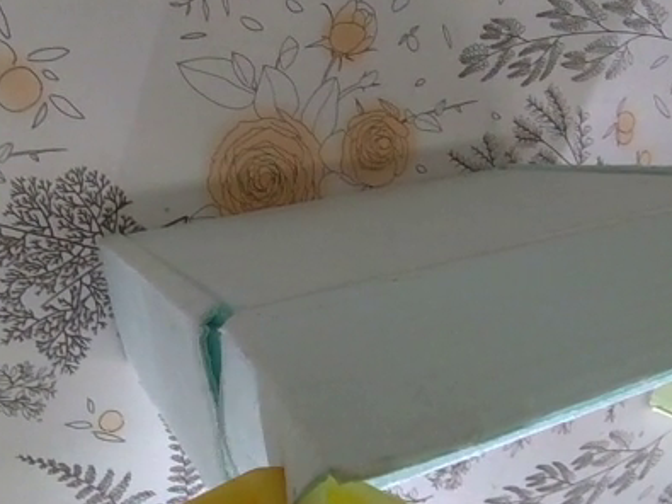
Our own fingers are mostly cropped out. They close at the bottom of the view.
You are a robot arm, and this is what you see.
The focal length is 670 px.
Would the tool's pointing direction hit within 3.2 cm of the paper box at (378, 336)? yes
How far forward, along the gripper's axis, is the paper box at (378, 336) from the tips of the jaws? 2.1 cm
